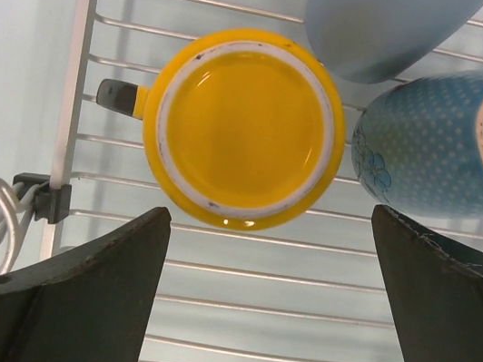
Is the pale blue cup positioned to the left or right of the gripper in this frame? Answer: right
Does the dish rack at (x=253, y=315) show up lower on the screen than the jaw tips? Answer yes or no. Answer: yes
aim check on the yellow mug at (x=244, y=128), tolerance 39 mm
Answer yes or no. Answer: yes
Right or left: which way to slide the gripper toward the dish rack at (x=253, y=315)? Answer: left
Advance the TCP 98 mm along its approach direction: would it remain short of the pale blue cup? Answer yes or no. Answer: no
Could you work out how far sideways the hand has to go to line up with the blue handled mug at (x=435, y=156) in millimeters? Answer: right by 70 mm
